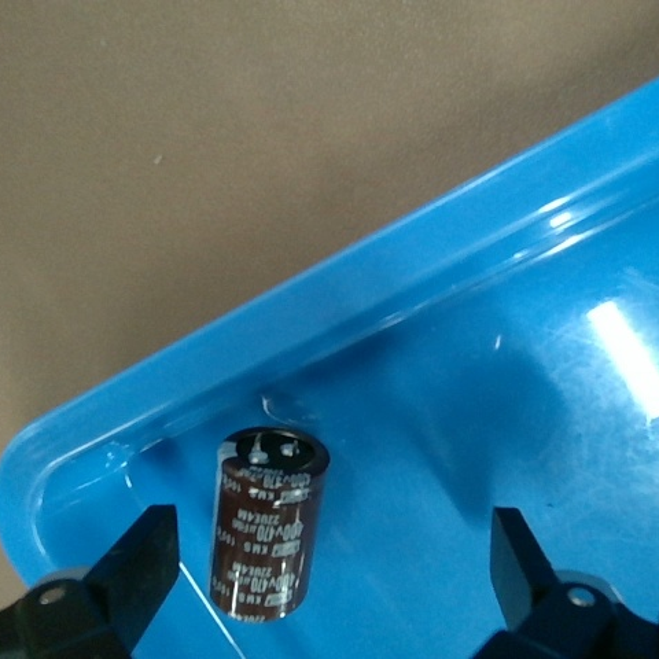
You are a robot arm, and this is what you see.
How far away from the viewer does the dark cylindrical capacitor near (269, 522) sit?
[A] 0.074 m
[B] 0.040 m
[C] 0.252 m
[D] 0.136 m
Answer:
D
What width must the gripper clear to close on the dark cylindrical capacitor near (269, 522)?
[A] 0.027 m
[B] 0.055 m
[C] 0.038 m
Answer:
A
